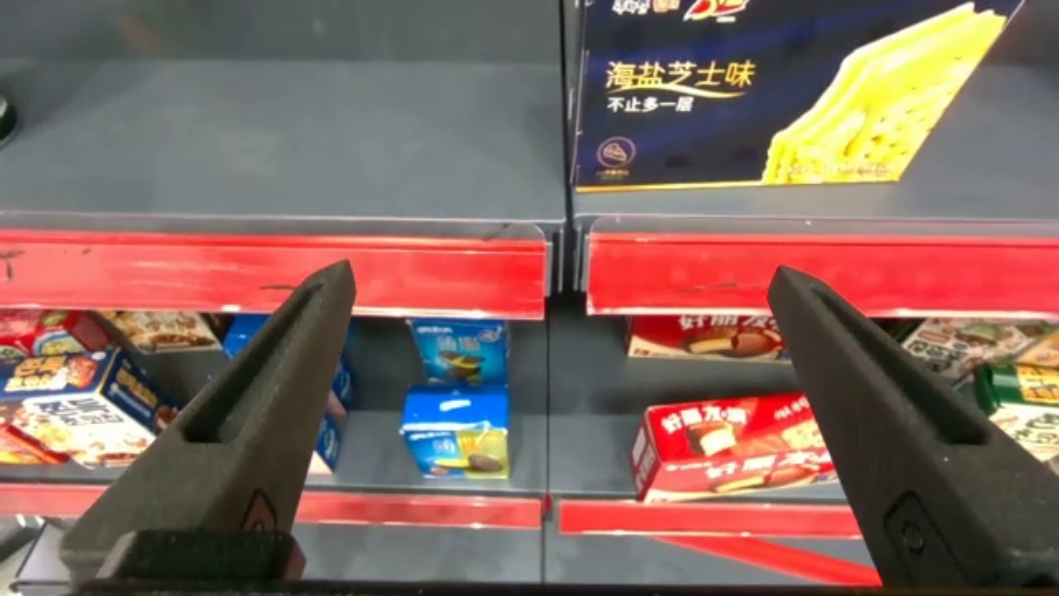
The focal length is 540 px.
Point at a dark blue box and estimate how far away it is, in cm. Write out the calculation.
Pixel: (778, 91)
Opposite edges: (581, 95), (955, 95)
Size in pixels = 955 − 581 = 374 px
Actual size ≈ 15.8 cm
Depth = focal length × actual size / size in pixels = 540 × 15.8 / 374 = 22.8 cm
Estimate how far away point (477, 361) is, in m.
0.604
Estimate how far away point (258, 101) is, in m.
0.324
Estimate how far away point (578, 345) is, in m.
0.702
